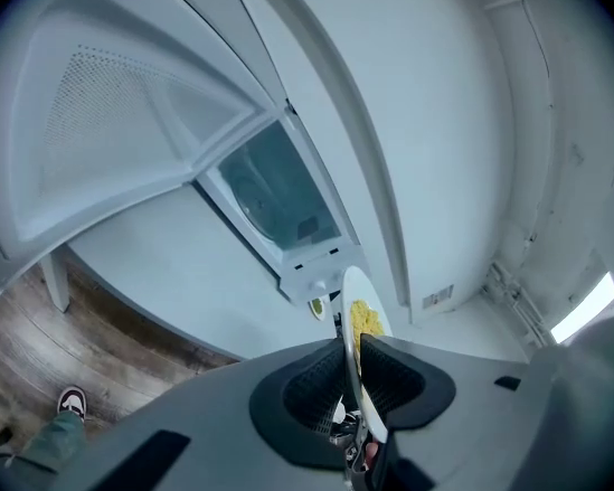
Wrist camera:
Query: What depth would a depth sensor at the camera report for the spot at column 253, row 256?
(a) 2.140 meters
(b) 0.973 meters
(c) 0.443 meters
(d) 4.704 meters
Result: c
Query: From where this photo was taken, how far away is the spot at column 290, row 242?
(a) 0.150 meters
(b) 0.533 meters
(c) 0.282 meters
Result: b
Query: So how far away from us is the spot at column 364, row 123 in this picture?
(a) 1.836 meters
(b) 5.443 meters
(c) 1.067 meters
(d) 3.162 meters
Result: c
